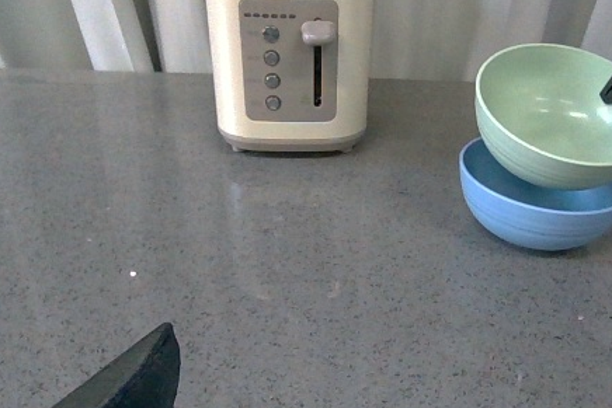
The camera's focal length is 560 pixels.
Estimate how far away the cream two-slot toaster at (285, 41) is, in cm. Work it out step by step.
Physical size: about 14.1 cm
Endpoints: (211, 41), (369, 41)
Size in pixels = 369 - 211 = 158 px
Depth = focal length * physical size / size in pixels = 560 * 14.1 / 158 = 50.0 cm
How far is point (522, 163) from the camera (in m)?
0.405
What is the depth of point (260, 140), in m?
0.535
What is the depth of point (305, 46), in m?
0.487
